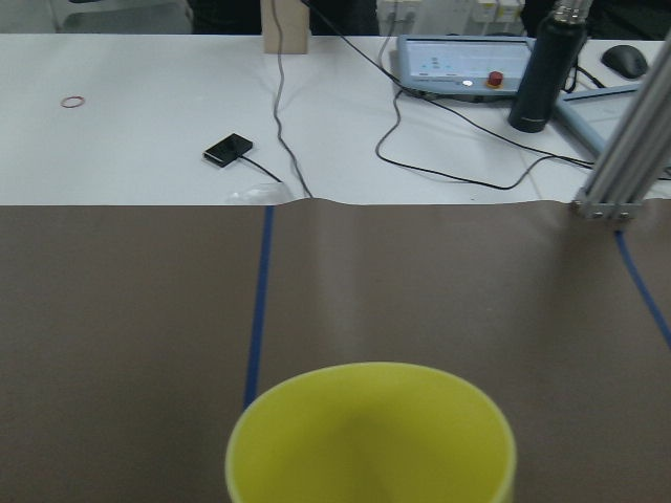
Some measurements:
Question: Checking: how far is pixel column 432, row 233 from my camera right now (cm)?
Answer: About 53.6 cm from the camera.

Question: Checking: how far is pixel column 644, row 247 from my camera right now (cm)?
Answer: About 55.8 cm from the camera.

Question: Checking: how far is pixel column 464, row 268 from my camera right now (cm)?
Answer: About 50.7 cm from the camera.

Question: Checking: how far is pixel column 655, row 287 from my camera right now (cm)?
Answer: About 51.8 cm from the camera.

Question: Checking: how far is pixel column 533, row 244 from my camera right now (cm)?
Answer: About 54.2 cm from the camera.

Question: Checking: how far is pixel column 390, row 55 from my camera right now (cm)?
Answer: About 91.3 cm from the camera.

